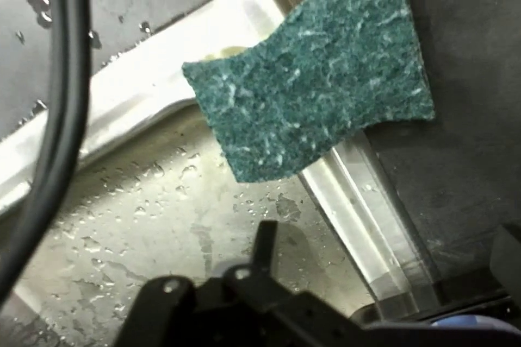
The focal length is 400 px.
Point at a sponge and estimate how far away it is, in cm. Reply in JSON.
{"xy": [314, 87], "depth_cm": 18.9}
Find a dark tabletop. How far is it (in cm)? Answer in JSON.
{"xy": [510, 108], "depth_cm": 21.9}
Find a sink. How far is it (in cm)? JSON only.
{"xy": [366, 217], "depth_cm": 25.5}
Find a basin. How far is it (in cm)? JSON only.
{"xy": [173, 217], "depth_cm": 43.1}
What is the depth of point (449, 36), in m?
0.21
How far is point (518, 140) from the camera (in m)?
0.23
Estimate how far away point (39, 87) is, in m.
0.24
